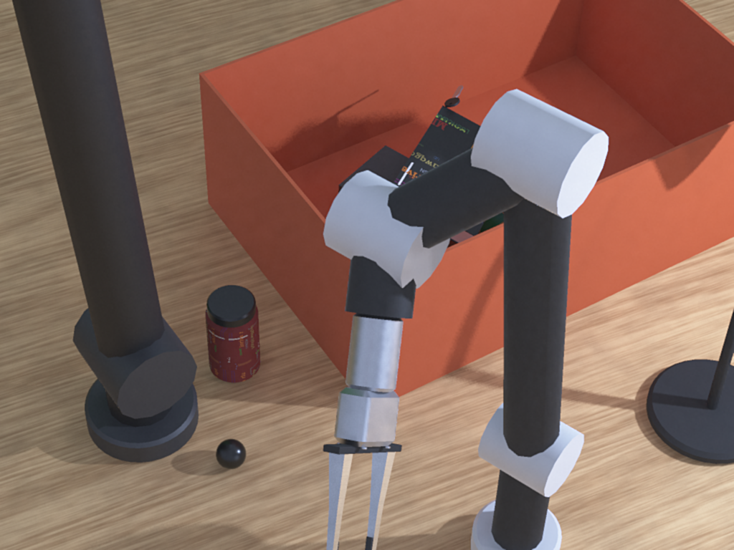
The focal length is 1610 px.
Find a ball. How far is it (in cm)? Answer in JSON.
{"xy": [231, 454], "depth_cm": 178.5}
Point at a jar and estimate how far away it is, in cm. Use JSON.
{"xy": [233, 334], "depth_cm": 182.2}
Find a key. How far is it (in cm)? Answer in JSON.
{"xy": [454, 98], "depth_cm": 201.8}
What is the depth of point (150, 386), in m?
1.731
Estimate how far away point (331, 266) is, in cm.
179.9
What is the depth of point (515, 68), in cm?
225.6
